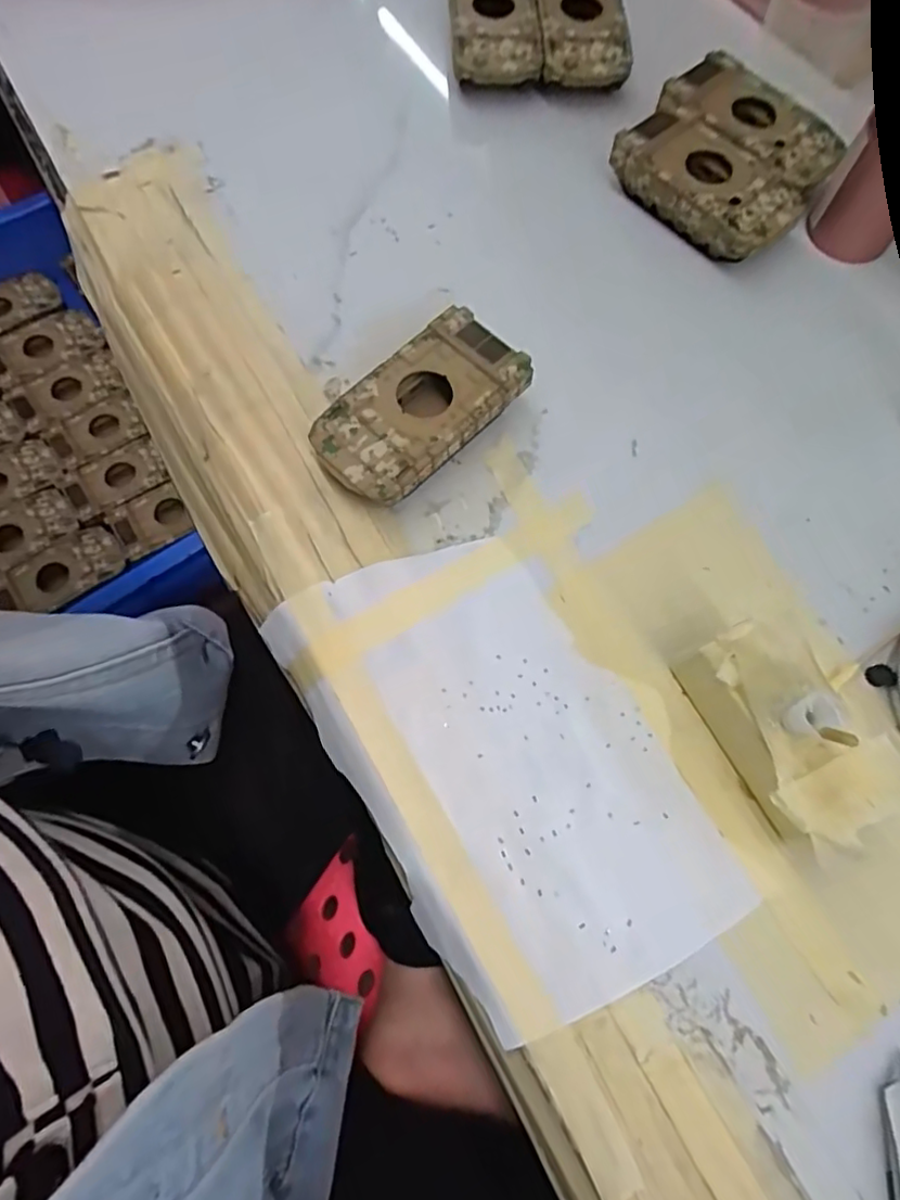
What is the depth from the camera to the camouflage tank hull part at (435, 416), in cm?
28.8
